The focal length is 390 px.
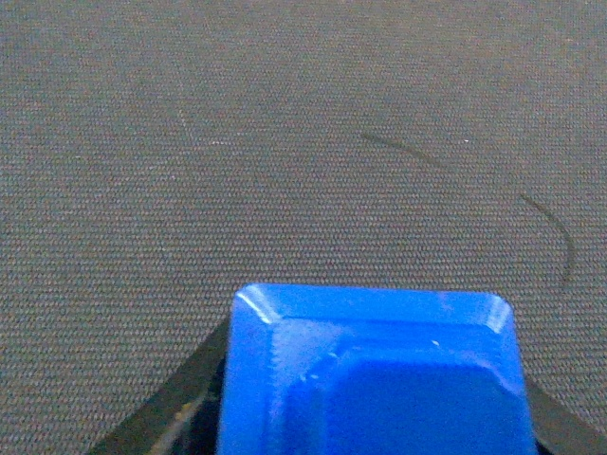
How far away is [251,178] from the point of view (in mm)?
143

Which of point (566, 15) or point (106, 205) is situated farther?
point (566, 15)

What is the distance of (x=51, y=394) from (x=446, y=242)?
0.130 metres

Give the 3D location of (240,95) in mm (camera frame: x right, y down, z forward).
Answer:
(-30, -60, 161)

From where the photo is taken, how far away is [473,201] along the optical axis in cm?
14.5

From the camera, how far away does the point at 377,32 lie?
0.616 feet

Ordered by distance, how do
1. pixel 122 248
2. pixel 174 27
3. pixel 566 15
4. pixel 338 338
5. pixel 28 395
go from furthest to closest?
pixel 566 15 > pixel 174 27 > pixel 122 248 > pixel 28 395 > pixel 338 338

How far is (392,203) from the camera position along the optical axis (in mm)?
142

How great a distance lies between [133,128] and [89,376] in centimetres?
9.3

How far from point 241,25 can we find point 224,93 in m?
0.047

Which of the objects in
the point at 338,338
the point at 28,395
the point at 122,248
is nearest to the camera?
the point at 338,338

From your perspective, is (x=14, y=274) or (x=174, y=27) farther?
(x=174, y=27)

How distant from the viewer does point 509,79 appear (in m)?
0.180

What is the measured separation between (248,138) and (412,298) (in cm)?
10.5

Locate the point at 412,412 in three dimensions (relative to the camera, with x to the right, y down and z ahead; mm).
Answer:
(15, 26, 56)

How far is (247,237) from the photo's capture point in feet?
0.431

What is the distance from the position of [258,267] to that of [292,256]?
0.47 inches

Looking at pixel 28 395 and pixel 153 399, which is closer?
pixel 153 399

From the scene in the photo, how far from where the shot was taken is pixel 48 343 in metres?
0.112

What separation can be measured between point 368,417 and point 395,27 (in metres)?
0.192

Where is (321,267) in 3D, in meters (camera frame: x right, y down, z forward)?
(0.003, 0.010, 0.128)

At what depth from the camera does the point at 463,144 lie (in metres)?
0.158

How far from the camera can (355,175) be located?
14.7 centimetres
